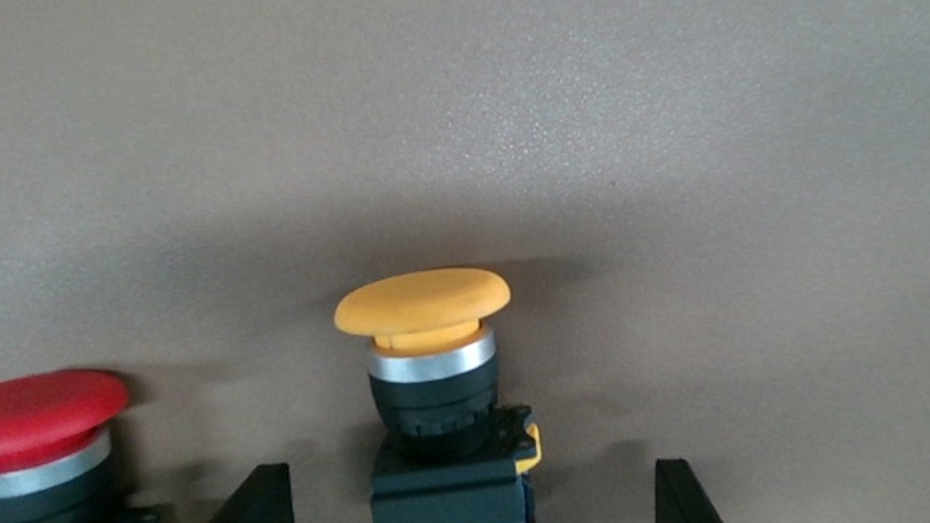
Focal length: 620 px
To center the yellow button located at <417, 313> on the gripper's axis, what sideways and vertical motion is required? Roughly is fine. Say it as you would aloud.
=> Left one centimetre, up five centimetres
I'm teleoperating. How do I nudge the gripper in its own frame to get to the red-capped button located at <51, 412>? Roughly is fine. Say it as you would aloud.
=> Left ten centimetres, up two centimetres, back two centimetres
Range to the yellow button located at <417, 313>? Roughly is fine. Say it as you would aloud.
=> Fourteen centimetres
